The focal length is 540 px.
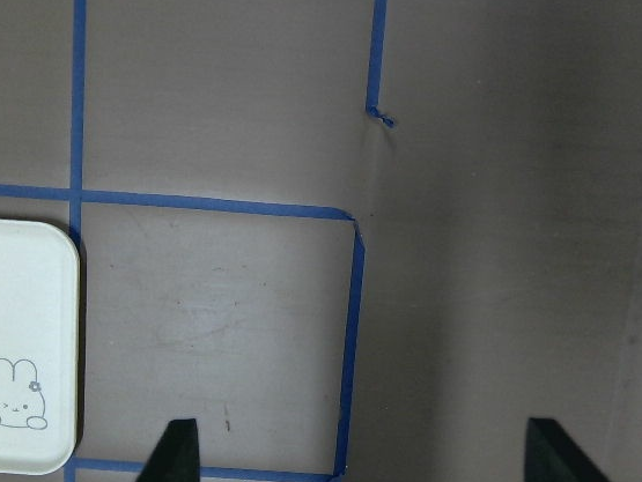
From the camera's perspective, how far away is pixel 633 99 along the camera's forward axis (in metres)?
0.439

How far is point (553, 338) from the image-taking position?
1.530 ft

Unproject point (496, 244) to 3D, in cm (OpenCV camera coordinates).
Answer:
(15.0, 0.3, 45.5)

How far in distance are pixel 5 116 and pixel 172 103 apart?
5.45 inches

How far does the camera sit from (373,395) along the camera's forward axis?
474mm

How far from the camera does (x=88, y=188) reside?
0.449 metres

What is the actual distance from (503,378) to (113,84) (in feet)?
1.357

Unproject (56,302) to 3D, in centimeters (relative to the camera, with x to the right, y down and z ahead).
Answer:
(-22.6, 5.2, 46.0)

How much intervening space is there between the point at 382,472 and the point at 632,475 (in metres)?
0.227

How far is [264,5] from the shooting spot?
0.429m

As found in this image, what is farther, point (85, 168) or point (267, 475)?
point (267, 475)

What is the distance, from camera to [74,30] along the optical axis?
43.2 centimetres

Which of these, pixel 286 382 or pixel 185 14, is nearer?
pixel 185 14

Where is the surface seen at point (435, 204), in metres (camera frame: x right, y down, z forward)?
(0.096, -0.031, 0.451)

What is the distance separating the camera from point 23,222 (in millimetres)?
442

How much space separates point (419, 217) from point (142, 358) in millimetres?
268

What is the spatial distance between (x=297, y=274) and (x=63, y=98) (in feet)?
0.789

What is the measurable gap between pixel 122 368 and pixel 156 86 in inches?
9.56

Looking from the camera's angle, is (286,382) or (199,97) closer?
(199,97)

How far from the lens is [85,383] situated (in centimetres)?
47.2

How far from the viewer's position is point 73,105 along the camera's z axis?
44.0 centimetres
